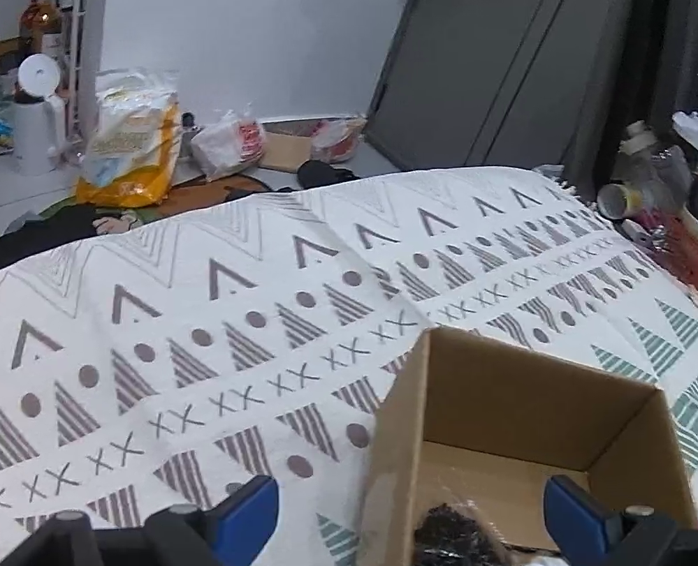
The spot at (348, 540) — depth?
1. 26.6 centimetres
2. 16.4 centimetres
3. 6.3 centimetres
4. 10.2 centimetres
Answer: 1.
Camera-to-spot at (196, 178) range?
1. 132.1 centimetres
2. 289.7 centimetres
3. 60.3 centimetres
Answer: 1.
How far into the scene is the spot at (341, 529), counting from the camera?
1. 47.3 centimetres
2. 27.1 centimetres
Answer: 2.
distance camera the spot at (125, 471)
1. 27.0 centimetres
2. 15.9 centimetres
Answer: 1.
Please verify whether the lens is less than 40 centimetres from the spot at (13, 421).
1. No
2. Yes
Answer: 2.
